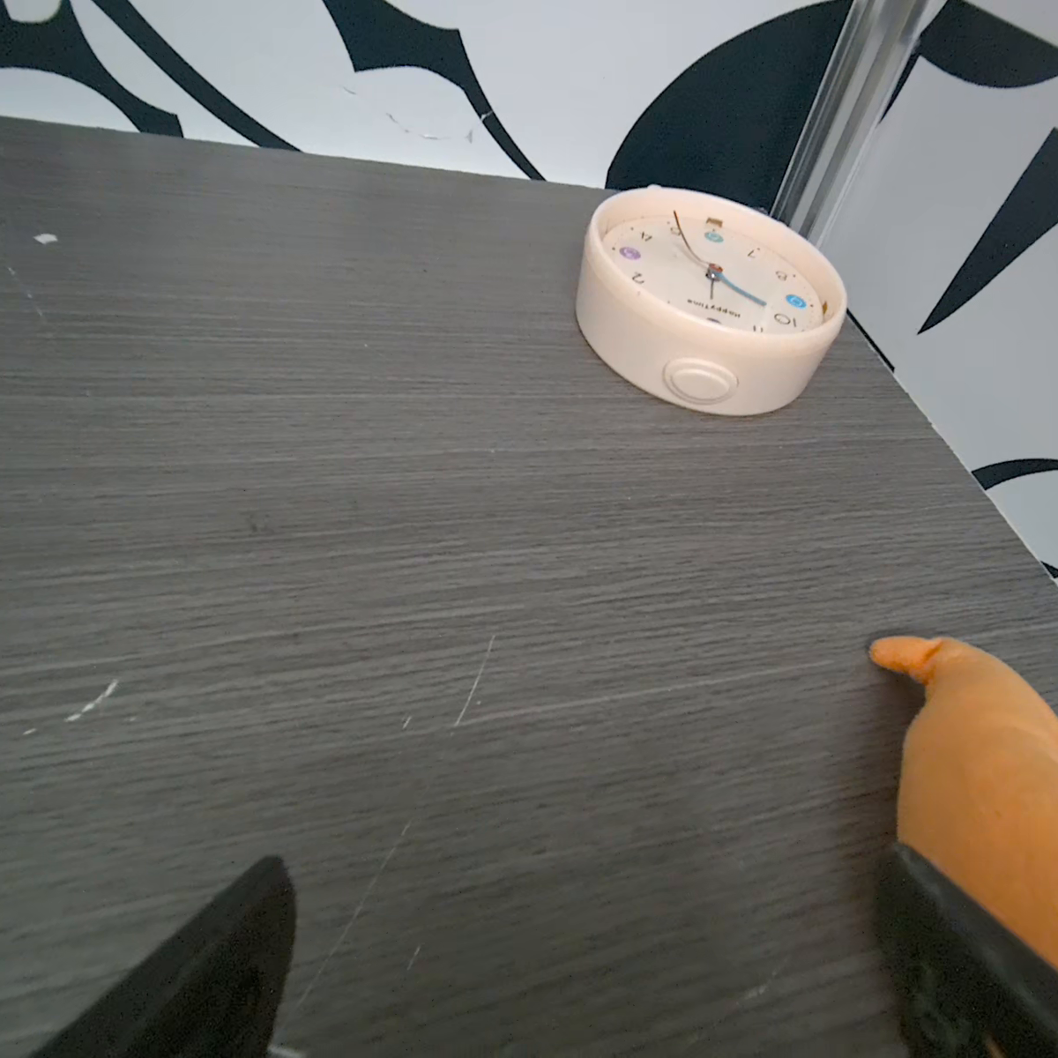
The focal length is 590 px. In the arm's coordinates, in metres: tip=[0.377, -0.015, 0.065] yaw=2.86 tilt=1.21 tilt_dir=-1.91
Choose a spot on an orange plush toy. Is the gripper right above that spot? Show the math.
Orange plush toy: pixel (998, 779)
Going straight down, the gripper lands at: (574, 937)
Error right in the image: about 0.087 m
Error up in the image: about 0.023 m
Image right, in the arm's axes = (cos(yaw), sin(yaw)) = (cos(2.86), sin(2.86)) = (-0.961, 0.278)
Image up, in the arm's axes = (-sin(yaw), cos(yaw)) = (-0.278, -0.961)
Move = error right * image right + error up * image up = 0.087 * (-0.961, 0.278) + 0.023 * (-0.278, -0.961) = (-0.090, 0.002) m
Goal = tip + move = (0.377, -0.015) + (-0.090, 0.002) = (0.287, -0.013) m
Length of the move = sqrt((-0.090)^2 + 0.002^2) = 0.090 m
Lined up (within 0.02 m)? 0.090 >= 0.02, so no
